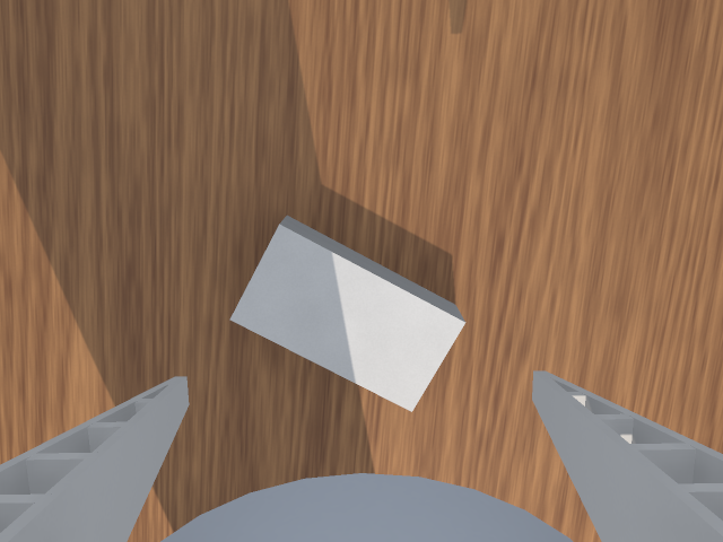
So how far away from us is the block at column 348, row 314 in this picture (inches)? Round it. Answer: 9
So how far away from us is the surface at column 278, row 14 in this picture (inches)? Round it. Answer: 9
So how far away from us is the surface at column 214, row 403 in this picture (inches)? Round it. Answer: 11
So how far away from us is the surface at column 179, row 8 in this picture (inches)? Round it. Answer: 9
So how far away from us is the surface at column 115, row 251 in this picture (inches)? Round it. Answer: 10
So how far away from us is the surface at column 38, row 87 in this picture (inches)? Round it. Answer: 10
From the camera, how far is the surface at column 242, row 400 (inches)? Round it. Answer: 11
